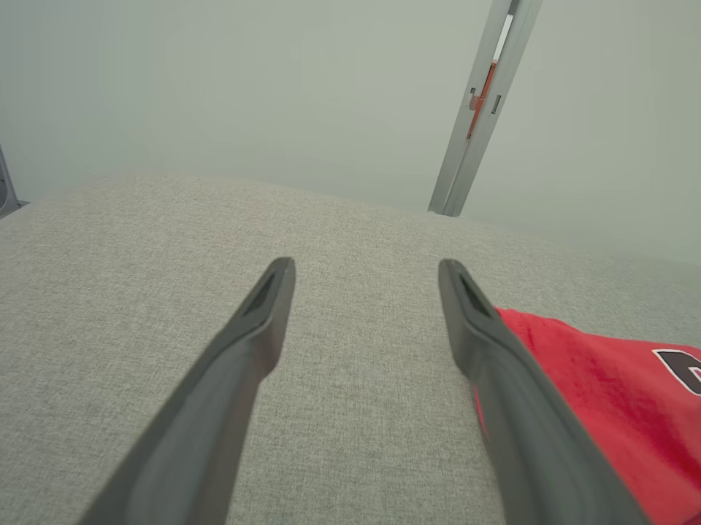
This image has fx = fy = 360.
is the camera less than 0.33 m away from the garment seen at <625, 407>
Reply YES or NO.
YES.
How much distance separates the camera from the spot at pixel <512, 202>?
0.76 m.
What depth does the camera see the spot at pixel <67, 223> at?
0.32 m.
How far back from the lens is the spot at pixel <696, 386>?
0.23 m.
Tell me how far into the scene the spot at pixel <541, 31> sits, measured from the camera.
0.59 m.
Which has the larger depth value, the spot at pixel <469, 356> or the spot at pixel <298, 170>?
The spot at pixel <298, 170>.
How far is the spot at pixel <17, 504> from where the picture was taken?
0.15 m.
